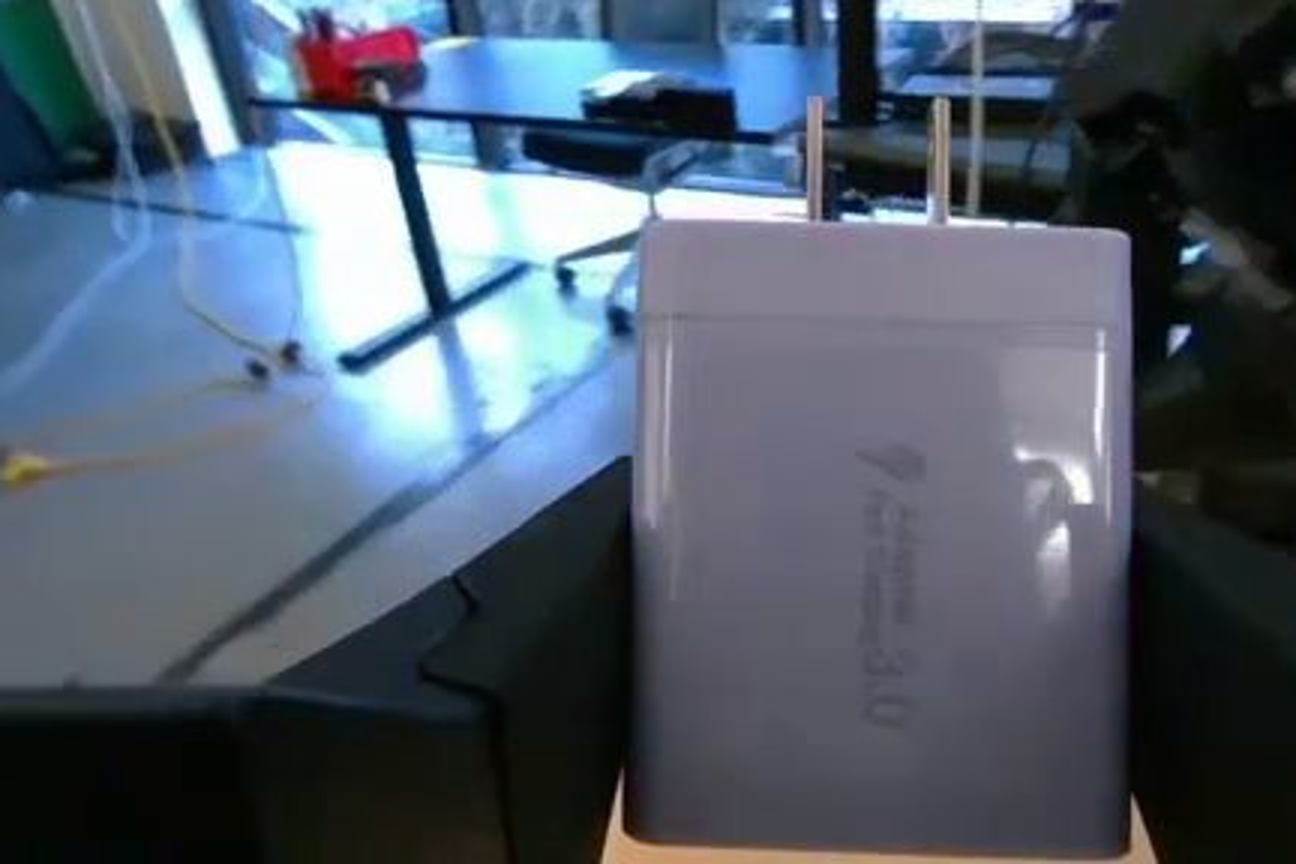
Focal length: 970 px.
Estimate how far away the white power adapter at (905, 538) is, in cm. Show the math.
True size ≈ 4.5 cm
Opposite edges: (635, 531), (1127, 544)
Apparent size = √((1127 - 635)² + (544 - 531)²) = 492 px
Distance = focal length · true size / apparent size = 970 · 4.5 / 492 = 8.9 cm
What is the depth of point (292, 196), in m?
4.16
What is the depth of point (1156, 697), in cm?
8.3
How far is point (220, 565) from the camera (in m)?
2.04
